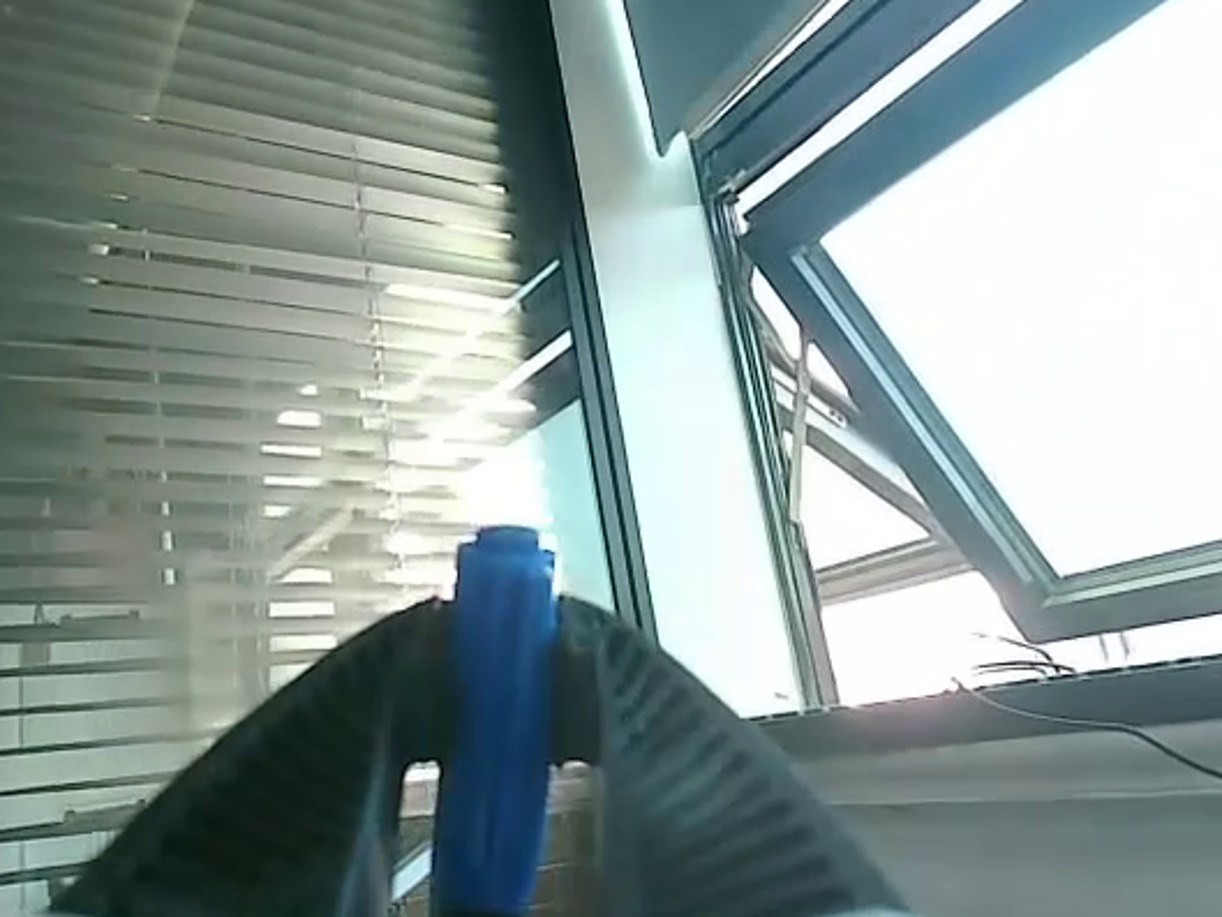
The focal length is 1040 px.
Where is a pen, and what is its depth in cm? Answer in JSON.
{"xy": [497, 731], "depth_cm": 12.0}
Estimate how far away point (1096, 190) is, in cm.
78.7
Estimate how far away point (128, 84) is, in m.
0.778
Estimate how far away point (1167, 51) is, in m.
0.705
